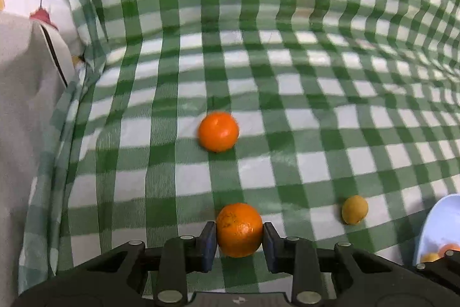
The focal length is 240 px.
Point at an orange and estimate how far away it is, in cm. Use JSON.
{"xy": [239, 229], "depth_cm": 13.8}
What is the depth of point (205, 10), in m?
0.30
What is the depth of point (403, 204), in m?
0.23
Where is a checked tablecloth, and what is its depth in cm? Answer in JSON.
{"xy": [310, 85], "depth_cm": 29.0}
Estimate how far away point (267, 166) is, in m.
0.23
